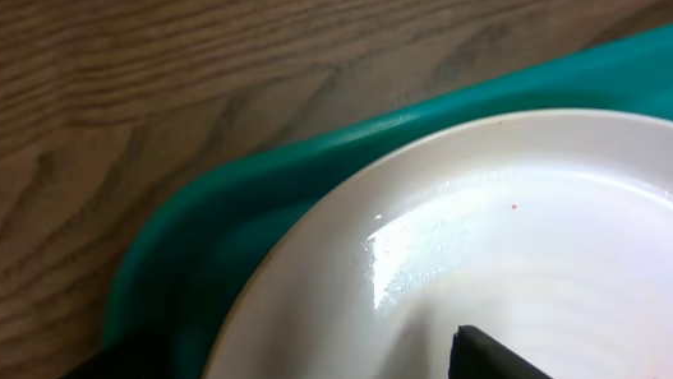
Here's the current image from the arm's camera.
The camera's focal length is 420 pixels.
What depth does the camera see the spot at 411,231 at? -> 11.6 centimetres
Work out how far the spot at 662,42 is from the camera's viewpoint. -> 12.3 centimetres
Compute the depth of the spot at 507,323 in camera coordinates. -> 12.2 centimetres
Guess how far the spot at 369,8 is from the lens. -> 13.5 centimetres
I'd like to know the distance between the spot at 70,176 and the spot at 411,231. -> 10.6 centimetres
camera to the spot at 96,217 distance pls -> 12.5 centimetres
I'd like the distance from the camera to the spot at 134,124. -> 12.8 centimetres
